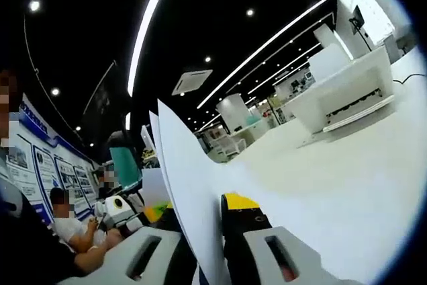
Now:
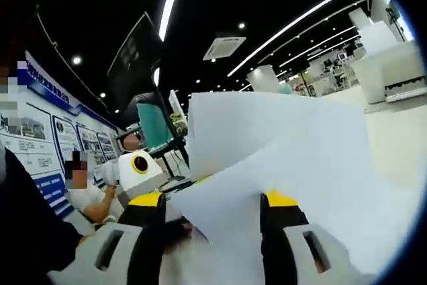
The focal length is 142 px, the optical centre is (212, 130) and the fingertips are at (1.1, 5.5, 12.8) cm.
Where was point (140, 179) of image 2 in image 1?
[118, 212]
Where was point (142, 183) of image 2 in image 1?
[120, 214]
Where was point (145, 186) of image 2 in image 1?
[121, 216]
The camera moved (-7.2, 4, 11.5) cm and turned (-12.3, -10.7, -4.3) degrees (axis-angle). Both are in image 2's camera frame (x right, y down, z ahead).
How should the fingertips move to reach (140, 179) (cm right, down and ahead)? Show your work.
Same point in image 1: (118, 212)
Lens distortion: too large to triangulate
Estimated depth ≈ 17.7 cm
Right of the camera ≈ -10.4 cm
Down from the camera ≈ 7.1 cm
Offset = (right, down, depth) − fingertips = (-10.4, 7.1, 17.7) − (1.1, 5.5, 12.8) = (-11.5, 1.6, 4.9) cm
Between the fingers? no
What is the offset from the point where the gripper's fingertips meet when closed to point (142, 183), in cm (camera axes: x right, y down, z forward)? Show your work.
Same point in image 1: (120, 214)
Lens distortion: too large to triangulate
Estimated depth ≈ 17.6 cm
Right of the camera ≈ -10.1 cm
Down from the camera ≈ 7.6 cm
Offset = (right, down, depth) − fingertips = (-10.1, 7.6, 17.6) − (1.1, 5.5, 12.8) = (-11.2, 2.1, 4.8) cm
Between the fingers? no
